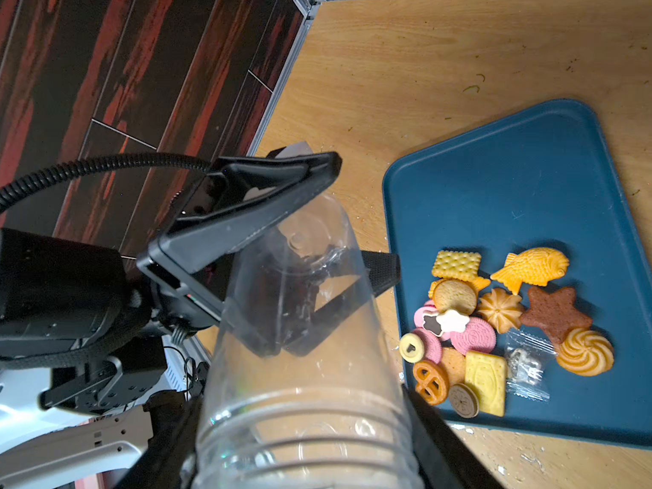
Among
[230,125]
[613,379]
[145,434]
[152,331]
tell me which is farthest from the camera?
[230,125]

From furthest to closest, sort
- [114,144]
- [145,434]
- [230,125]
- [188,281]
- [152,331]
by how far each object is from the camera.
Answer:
1. [230,125]
2. [114,144]
3. [145,434]
4. [152,331]
5. [188,281]

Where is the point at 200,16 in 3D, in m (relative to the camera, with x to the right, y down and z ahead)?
(-0.235, -0.393, 0.510)

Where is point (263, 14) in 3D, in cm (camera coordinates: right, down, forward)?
(-13.4, -44.9, 59.1)

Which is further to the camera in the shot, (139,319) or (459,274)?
(459,274)

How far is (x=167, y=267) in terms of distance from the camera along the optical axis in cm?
12.4

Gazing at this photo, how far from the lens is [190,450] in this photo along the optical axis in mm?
71

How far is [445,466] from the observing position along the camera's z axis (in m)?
0.070

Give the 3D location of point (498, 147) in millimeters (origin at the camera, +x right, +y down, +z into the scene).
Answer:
(199, -106, 359)

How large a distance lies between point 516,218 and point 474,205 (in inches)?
1.72

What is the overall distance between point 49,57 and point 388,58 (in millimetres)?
515

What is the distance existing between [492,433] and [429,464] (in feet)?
1.028

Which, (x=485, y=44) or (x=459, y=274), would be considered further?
(x=485, y=44)

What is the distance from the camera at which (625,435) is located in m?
0.266

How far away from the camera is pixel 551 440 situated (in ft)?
0.957

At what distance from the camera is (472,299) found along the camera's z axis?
12.76 inches

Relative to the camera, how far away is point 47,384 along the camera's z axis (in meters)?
0.187

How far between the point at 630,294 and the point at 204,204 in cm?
36.2

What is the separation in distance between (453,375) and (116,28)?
0.671 m

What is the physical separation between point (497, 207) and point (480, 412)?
0.209 metres

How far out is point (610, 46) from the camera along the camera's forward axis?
1.062ft

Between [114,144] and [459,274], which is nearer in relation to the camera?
[459,274]

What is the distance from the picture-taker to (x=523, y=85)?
359 millimetres
